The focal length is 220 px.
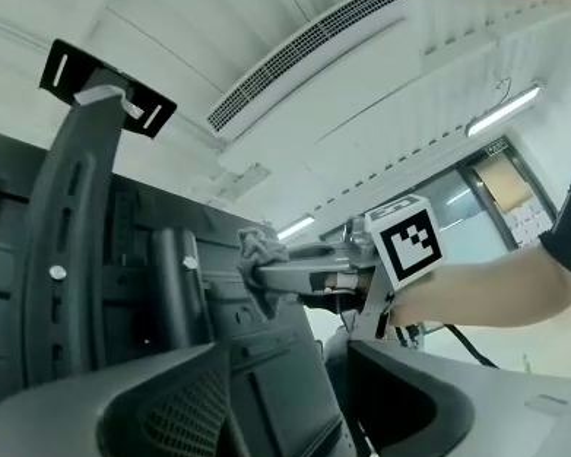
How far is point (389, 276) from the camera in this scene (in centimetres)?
18.4

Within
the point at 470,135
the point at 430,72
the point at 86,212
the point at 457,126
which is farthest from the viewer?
the point at 457,126

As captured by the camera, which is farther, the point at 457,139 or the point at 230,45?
the point at 457,139

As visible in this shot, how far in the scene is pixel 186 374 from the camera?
5.9cm

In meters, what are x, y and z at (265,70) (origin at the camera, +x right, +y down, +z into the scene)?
(-0.120, -0.920, 1.138)

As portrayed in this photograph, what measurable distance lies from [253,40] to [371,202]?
291.6 cm

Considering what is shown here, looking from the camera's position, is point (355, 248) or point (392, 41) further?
point (392, 41)

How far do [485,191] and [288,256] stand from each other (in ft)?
12.780

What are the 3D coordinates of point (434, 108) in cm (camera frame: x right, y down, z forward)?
(173.2, -142.1, 212.8)

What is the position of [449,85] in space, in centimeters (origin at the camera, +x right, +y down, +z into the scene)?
(174.8, -156.5, 182.5)

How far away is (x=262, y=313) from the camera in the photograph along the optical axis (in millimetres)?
240

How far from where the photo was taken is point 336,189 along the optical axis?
10.610ft

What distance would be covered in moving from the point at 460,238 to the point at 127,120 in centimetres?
390.4

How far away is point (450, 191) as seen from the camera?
3.051 meters

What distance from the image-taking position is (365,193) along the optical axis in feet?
10.988

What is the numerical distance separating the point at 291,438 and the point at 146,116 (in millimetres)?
690

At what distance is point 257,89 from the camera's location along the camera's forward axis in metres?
1.201

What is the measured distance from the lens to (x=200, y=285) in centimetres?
20.3

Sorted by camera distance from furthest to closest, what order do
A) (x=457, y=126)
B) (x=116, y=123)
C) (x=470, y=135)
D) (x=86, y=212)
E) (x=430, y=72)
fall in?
1. (x=457, y=126)
2. (x=470, y=135)
3. (x=430, y=72)
4. (x=116, y=123)
5. (x=86, y=212)

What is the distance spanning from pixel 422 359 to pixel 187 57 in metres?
1.643

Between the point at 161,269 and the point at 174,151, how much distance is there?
6.065 feet

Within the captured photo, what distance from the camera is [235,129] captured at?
1.414 metres

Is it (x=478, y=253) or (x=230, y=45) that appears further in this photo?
(x=478, y=253)
